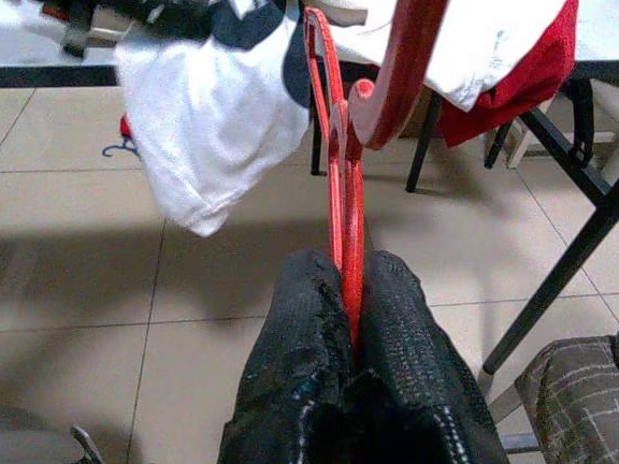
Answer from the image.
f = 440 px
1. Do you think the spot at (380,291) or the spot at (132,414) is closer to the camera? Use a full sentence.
Comparing how far the spot at (380,291) and the spot at (132,414) are from the camera, the nearer is the spot at (380,291).
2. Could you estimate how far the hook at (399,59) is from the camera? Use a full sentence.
The hook at (399,59) appears at a camera distance of 5.2 centimeters.
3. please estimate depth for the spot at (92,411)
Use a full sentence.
Looking through the camera, the spot at (92,411) is about 87.5 centimeters away.
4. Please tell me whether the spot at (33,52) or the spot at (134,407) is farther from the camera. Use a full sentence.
Checking the spot at (33,52) against the spot at (134,407), the farther from the camera turns out to be the spot at (134,407).
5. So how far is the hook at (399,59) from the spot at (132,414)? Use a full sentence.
From the hook at (399,59) to the spot at (132,414) it is 98.2 centimeters.
